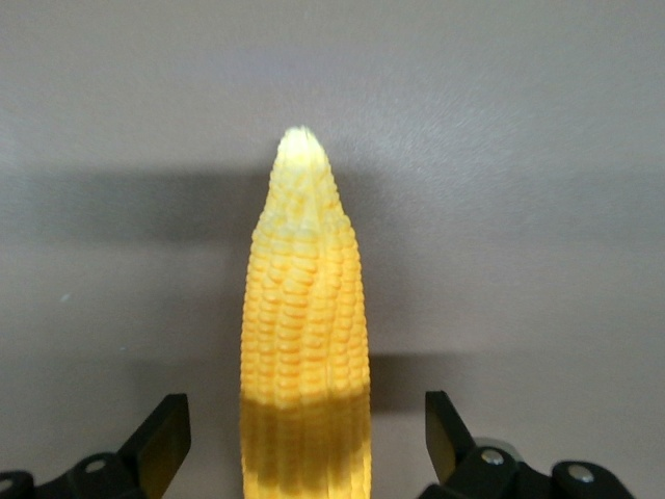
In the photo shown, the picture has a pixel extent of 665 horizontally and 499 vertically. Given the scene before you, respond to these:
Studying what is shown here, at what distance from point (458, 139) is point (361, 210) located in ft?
0.16

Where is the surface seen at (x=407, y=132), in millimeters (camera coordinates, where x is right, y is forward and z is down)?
(29, 161, -48)

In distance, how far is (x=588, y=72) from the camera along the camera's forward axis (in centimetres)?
15.8

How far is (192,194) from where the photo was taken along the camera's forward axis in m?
0.17

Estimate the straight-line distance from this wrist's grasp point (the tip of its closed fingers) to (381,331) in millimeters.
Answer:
42

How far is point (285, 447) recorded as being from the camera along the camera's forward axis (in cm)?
13.6

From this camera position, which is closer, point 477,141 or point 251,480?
point 251,480

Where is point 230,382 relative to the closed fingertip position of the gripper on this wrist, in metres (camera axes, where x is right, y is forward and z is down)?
(-0.036, 0.016, -0.001)

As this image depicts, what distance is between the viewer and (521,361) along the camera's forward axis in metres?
0.18

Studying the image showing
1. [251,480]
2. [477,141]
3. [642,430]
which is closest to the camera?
[251,480]

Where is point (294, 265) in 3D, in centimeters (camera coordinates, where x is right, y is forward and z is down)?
(-1.3, 13.2, 0.5)

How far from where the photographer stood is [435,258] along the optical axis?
0.17m

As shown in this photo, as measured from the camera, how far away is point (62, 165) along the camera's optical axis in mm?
162

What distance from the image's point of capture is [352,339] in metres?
0.14

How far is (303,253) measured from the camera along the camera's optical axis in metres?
0.13

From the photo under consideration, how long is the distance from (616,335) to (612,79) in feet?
0.35

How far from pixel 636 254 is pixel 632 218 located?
0.62 inches

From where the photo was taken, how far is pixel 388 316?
17.5 cm

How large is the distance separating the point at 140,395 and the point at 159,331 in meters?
0.03

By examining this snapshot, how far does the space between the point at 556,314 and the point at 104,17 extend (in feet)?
0.72

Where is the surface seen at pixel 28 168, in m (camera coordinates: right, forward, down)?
(-0.125, 0.163, -0.034)

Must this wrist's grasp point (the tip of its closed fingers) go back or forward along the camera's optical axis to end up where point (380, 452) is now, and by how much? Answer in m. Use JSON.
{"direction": "forward", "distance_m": 0.022}

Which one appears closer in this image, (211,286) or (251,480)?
(251,480)

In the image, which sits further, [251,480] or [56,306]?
[56,306]

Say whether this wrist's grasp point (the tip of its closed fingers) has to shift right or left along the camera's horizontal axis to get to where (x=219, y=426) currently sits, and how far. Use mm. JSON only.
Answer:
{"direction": "left", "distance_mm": 42}

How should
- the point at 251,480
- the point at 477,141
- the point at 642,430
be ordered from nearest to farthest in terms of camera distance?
the point at 251,480 → the point at 477,141 → the point at 642,430

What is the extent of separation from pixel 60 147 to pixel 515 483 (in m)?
0.19
